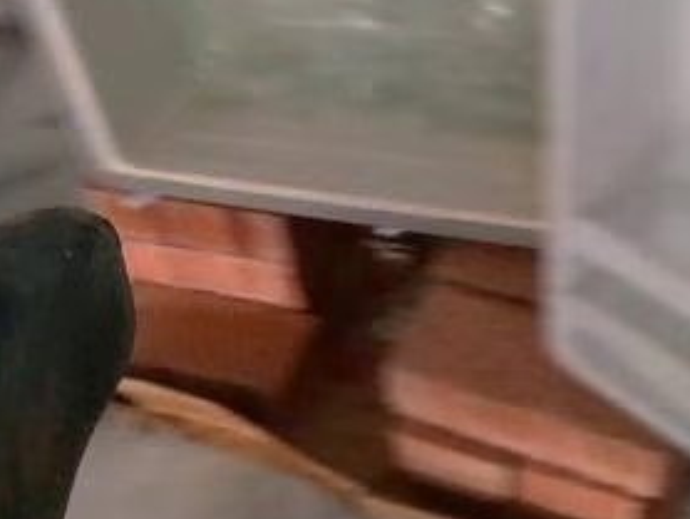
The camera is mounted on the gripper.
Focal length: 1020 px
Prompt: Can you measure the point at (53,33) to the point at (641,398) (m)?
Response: 0.486 m

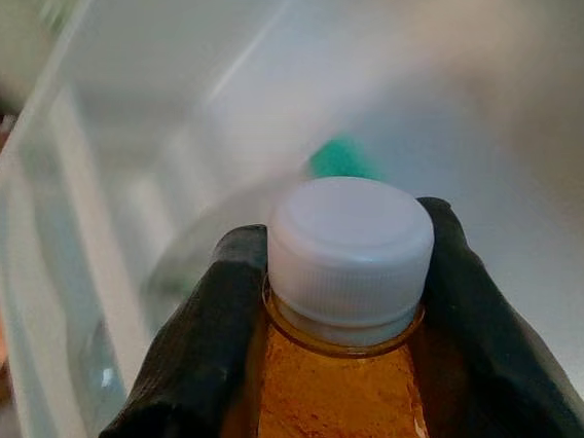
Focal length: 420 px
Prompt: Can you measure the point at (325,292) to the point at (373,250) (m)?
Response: 0.010 m

